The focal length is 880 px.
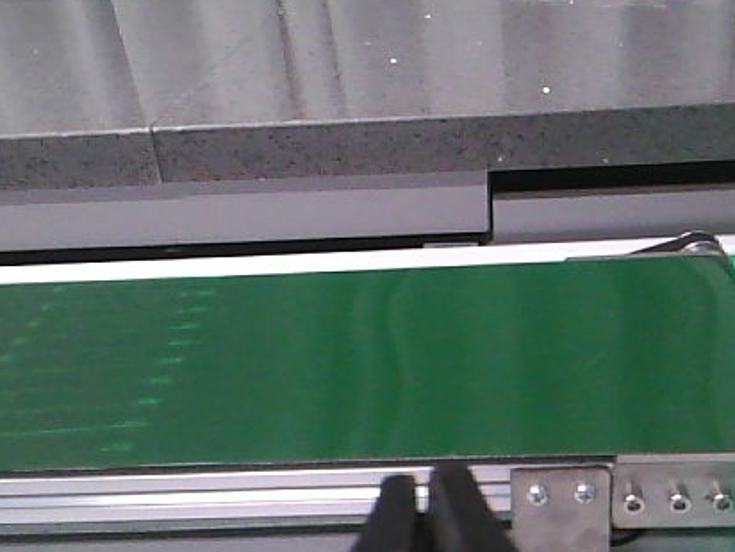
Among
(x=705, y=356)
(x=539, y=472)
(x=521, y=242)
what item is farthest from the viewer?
(x=521, y=242)

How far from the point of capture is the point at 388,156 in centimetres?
58.0

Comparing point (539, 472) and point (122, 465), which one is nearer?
point (539, 472)

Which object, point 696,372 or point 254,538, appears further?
point 254,538

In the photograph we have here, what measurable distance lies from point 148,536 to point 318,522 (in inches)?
3.98

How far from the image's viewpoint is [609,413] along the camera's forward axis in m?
0.309

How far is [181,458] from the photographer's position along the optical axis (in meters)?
0.310

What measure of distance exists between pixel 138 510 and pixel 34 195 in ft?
1.245

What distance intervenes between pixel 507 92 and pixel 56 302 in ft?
1.093

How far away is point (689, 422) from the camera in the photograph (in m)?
0.298

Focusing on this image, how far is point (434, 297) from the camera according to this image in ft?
1.307

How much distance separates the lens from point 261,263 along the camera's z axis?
62.0cm

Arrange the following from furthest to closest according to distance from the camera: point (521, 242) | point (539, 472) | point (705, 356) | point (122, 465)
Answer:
point (521, 242) > point (705, 356) > point (122, 465) > point (539, 472)

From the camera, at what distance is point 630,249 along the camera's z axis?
0.586 m

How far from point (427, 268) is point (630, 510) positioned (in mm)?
171

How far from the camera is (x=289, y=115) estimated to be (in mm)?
597

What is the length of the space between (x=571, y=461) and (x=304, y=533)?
110 millimetres

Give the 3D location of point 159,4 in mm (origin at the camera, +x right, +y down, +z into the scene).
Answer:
(-234, -307, 1026)

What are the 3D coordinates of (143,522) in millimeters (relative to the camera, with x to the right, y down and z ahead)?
(-78, 87, 314)

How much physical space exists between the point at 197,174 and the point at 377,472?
0.350m

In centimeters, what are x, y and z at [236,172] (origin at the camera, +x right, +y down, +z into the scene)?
(-8.7, -6.9, 59.5)

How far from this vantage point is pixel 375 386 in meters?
0.339

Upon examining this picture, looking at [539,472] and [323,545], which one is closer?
[539,472]
